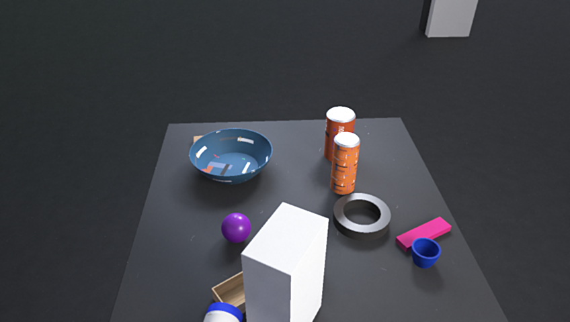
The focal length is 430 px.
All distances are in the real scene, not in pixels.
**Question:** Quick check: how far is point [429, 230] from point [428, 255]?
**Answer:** around 0.06m

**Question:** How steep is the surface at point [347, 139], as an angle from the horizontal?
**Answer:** around 0 degrees

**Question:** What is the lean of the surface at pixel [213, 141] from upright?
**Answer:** around 32 degrees

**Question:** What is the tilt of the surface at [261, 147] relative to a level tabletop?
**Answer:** around 55 degrees

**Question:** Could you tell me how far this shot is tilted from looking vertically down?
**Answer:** around 53 degrees

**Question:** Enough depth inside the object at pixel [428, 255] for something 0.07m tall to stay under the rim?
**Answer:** nope

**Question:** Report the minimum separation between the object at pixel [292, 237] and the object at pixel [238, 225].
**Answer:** around 0.12m

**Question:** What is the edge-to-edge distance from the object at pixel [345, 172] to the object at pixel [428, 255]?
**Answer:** around 0.19m

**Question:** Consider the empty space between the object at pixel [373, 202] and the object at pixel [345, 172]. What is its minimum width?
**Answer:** around 0.02m

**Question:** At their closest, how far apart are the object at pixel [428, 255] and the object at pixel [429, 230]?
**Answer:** around 0.01m

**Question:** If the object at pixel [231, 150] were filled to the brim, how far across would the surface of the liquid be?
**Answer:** around 0.19m

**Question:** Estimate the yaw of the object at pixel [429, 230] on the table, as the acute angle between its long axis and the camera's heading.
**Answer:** around 60 degrees

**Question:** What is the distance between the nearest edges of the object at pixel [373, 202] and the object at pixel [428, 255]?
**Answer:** around 0.06m

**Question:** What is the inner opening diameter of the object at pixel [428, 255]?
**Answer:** around 0.04m

